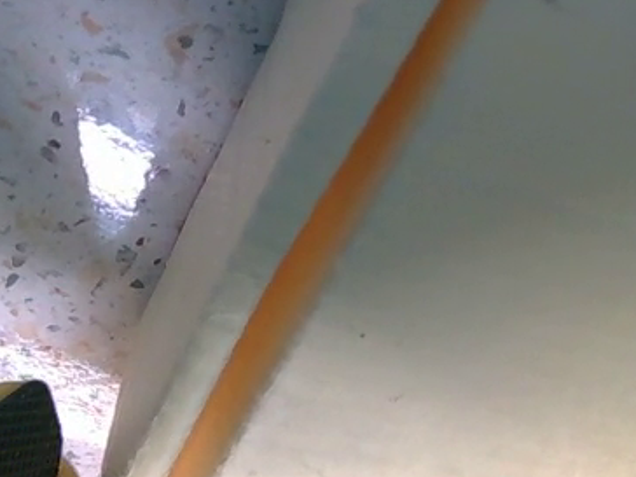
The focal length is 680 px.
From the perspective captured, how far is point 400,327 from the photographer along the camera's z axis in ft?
0.249

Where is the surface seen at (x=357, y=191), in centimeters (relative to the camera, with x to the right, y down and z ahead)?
(0.4, -0.5, 6.7)

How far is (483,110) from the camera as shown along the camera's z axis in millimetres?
64

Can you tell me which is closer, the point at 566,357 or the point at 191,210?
the point at 566,357

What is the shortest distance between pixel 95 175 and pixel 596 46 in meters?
0.074

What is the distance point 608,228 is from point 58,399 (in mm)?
102

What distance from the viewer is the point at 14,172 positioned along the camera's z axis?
102mm

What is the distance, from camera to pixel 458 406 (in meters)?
0.083

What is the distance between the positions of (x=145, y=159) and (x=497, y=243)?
56 millimetres

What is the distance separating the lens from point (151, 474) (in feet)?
0.287

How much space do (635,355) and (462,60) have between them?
45mm

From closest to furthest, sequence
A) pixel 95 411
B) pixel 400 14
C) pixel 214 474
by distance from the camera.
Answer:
pixel 400 14 → pixel 214 474 → pixel 95 411

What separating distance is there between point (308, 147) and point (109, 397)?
8.4 cm

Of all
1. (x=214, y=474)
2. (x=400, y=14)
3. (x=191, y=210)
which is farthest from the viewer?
(x=191, y=210)

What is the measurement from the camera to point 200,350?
7.9cm

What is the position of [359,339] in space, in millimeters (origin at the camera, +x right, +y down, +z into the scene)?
(5, 11, 75)

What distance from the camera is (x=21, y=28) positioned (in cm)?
9.0

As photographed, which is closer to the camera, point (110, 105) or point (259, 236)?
point (259, 236)

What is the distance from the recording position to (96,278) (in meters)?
0.115

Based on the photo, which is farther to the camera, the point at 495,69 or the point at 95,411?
the point at 95,411

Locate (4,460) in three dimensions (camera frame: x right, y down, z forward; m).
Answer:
(-0.037, 0.026, 0.087)

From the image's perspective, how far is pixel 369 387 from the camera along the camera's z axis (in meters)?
0.079

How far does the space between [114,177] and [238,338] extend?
4.0 cm
